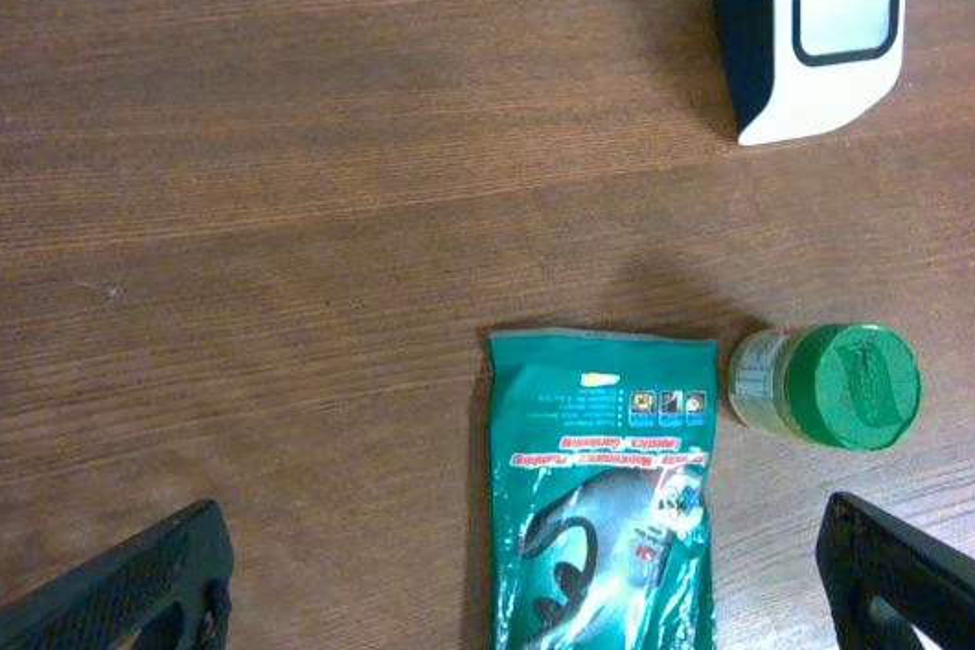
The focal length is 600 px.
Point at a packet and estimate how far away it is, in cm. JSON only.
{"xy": [606, 394], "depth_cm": 34.0}
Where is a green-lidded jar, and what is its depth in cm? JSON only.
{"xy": [823, 382], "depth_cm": 30.0}
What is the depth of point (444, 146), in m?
0.348
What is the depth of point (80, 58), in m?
0.306
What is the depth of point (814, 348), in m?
0.307
